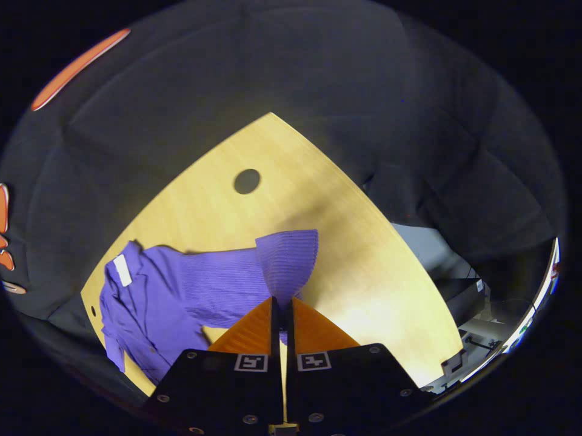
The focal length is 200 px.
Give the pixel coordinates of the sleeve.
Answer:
[286,263]

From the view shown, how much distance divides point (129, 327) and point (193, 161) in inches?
20.22

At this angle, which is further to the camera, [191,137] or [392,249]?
[191,137]

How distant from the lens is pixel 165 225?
360 mm

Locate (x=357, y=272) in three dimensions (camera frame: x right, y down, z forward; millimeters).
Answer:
(92, 83, 247)

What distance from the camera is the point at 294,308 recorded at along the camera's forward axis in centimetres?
11.9

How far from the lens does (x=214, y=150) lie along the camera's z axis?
1.293 feet

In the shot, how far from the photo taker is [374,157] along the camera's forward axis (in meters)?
0.682

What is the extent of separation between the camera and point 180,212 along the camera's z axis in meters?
0.360

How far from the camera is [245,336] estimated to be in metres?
0.082

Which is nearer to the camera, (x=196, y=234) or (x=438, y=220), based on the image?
(x=196, y=234)

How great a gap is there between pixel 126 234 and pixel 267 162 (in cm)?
44.3

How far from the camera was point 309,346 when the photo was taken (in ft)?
0.243

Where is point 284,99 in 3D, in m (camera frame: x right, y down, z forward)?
(-0.008, -0.302, 0.360)

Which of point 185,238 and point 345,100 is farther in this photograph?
point 345,100

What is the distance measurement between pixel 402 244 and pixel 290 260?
0.189 m

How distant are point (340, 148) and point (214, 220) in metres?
0.509

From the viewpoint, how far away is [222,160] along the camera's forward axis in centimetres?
37.6
